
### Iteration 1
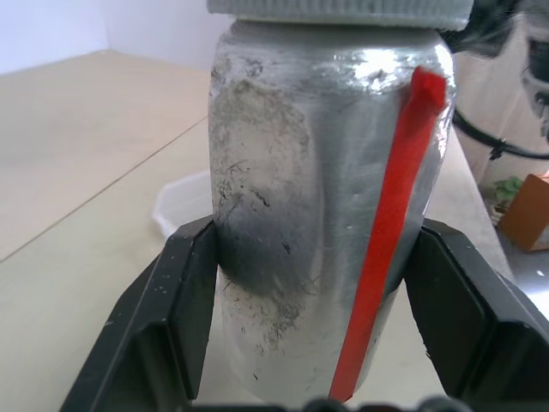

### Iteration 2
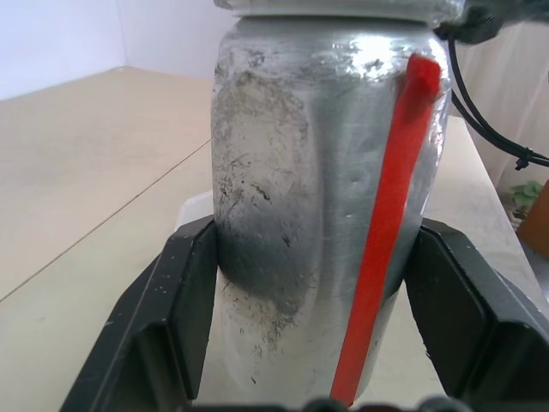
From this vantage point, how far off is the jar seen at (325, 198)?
approx. 65 mm
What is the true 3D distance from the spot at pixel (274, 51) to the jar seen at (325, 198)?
approx. 29 mm
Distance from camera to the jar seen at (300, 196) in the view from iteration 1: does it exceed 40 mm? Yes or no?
yes
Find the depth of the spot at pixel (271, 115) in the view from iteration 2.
approx. 65 mm
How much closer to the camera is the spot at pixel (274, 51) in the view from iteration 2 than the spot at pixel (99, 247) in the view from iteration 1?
179 mm
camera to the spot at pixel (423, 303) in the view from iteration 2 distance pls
approx. 81 mm
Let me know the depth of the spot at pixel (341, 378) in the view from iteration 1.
approx. 94 mm
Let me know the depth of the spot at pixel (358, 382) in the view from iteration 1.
approx. 100 mm
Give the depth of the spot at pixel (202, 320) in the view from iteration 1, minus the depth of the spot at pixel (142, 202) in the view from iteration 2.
-225 mm
